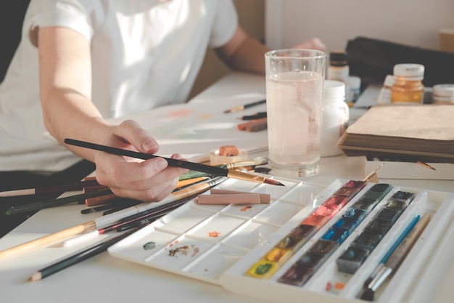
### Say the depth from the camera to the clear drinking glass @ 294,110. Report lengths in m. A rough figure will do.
1.01 metres.

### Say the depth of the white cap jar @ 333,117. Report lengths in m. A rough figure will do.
1.07 metres.

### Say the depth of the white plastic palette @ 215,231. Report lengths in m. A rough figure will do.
0.86 metres.

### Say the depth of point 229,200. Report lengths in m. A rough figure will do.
0.92 metres.

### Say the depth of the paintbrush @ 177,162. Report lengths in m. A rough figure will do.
0.91 metres.

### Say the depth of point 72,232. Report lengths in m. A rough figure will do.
0.87 metres.

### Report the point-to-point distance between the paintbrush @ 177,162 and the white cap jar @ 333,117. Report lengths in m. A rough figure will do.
0.24 metres.

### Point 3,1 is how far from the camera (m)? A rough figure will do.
1.44 metres.

